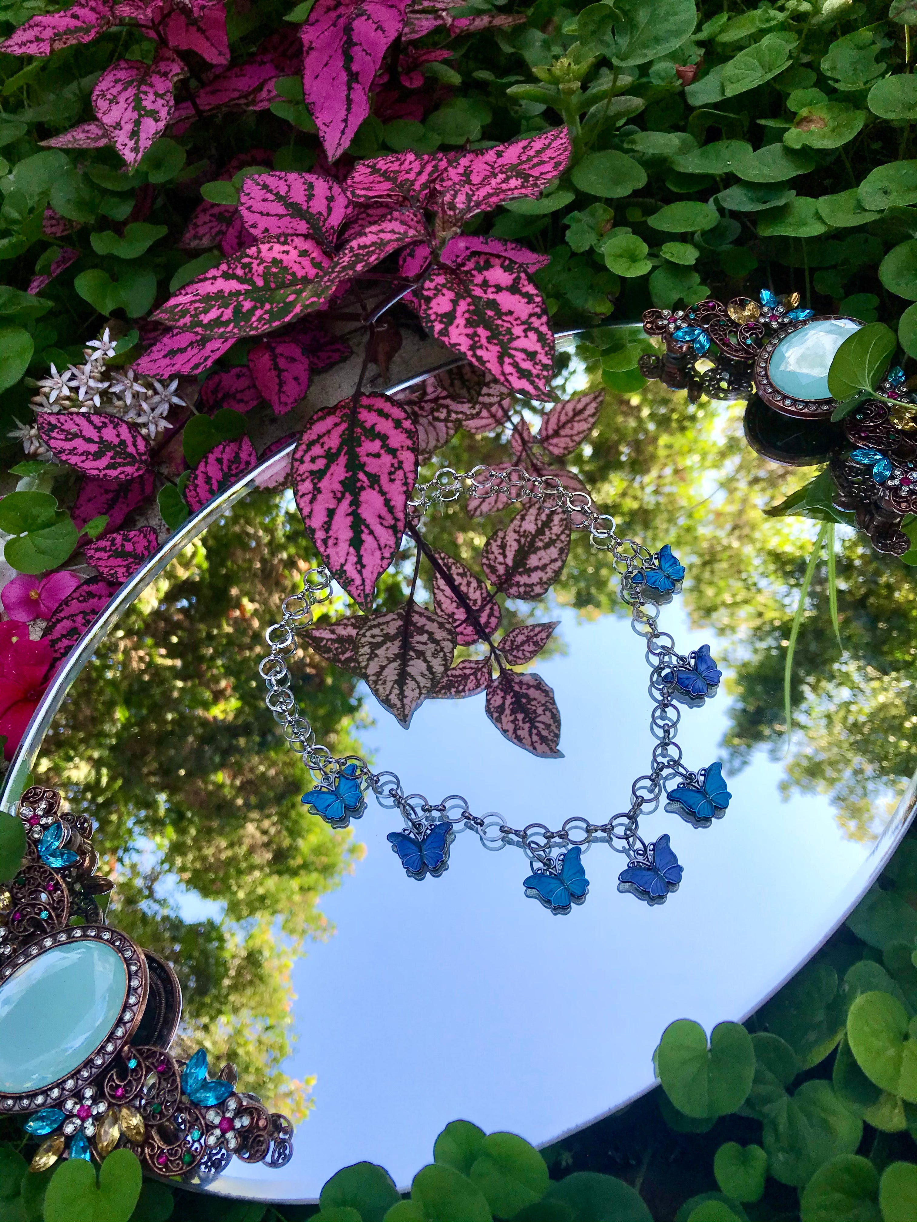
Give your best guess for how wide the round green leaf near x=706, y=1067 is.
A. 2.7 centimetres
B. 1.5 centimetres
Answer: A
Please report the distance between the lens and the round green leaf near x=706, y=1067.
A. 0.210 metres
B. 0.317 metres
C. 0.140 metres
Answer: B
